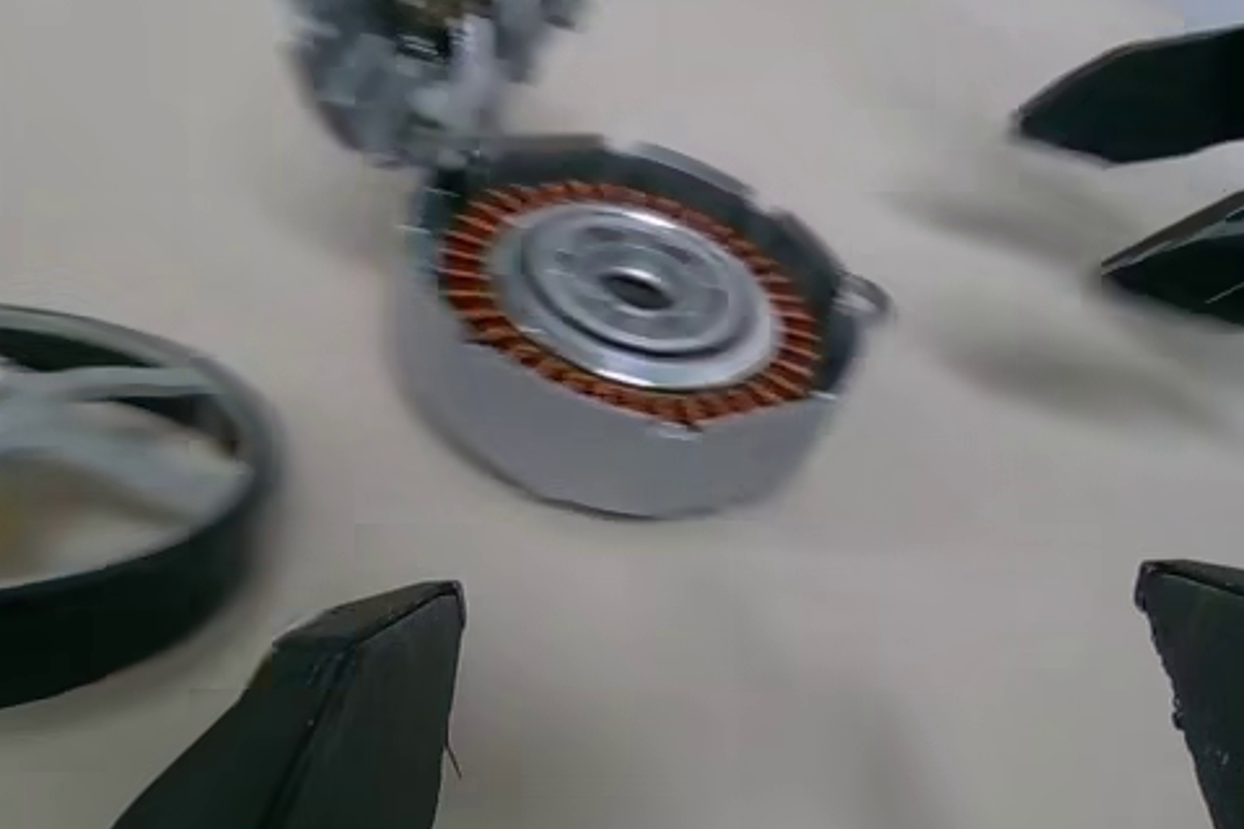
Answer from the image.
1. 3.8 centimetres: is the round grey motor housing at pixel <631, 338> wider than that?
Yes.
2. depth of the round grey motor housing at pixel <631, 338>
Approximately 17.2 centimetres.
